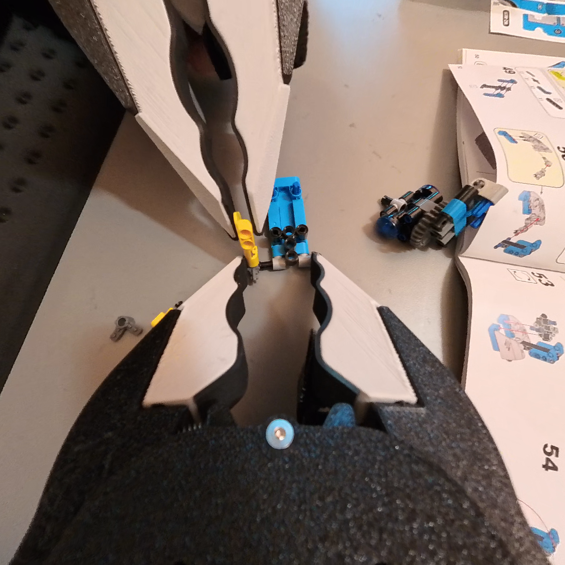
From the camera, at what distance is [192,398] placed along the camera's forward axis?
62 mm

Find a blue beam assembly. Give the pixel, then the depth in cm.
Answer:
(287, 214), 15.6 cm

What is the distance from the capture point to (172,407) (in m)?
0.061

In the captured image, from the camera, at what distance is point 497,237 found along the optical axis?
5.33 inches

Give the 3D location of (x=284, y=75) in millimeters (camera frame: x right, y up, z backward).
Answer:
(1, 81, -93)

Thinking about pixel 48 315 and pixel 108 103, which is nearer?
pixel 48 315

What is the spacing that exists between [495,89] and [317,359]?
231 mm

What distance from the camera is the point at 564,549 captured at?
0.362 feet

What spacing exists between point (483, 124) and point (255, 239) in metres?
0.157

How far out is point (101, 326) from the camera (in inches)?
5.78

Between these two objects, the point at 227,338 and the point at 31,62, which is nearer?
the point at 227,338

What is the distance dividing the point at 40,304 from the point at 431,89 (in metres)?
0.322

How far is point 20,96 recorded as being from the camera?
165 millimetres

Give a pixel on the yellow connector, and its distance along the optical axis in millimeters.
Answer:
[244, 237], 124 millimeters

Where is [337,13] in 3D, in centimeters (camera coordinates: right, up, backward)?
(5.0, 24.3, -21.4)

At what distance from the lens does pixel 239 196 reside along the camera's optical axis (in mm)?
169

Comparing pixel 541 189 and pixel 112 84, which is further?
pixel 541 189

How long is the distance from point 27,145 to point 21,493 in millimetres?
206

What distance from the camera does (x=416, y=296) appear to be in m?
0.146
